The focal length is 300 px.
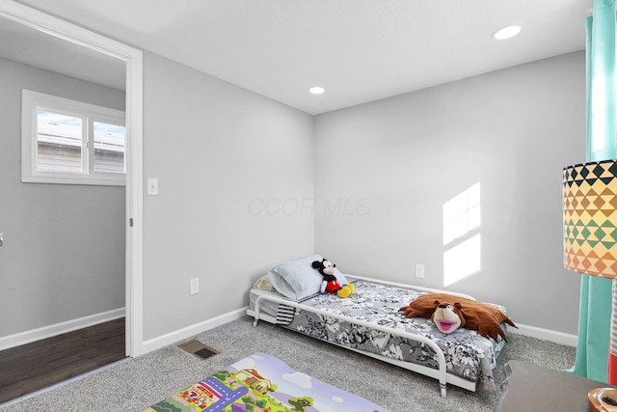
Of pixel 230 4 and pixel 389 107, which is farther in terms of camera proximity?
pixel 389 107

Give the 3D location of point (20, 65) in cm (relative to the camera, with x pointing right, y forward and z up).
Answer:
(-235, 245, 115)

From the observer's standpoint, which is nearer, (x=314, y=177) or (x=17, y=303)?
(x=17, y=303)

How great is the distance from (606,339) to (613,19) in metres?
1.75

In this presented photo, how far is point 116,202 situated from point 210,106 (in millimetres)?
1435

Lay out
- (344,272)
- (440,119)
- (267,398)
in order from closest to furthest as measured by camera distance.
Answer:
1. (267,398)
2. (440,119)
3. (344,272)

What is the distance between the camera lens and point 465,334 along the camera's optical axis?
1936mm

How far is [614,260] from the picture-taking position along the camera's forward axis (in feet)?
2.79

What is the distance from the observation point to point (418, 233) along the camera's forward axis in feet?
9.96

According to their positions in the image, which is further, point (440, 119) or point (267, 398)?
point (440, 119)

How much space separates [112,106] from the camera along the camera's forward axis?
9.97 ft

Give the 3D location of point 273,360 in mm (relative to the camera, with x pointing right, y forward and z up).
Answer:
(-247, 2105, -1084)

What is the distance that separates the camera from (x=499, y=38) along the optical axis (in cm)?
211

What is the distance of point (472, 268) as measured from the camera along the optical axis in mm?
2723

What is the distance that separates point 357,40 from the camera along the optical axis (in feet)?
6.97

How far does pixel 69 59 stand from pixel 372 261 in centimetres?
335

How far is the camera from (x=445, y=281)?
9.42 ft

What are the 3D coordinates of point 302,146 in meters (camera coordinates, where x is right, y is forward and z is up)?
(-0.08, 3.72, 0.74)

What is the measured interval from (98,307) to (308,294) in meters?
2.07

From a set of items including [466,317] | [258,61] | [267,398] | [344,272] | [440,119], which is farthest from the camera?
[344,272]

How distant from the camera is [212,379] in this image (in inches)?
72.2

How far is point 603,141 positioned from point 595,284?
803 mm

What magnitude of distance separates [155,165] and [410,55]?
215cm
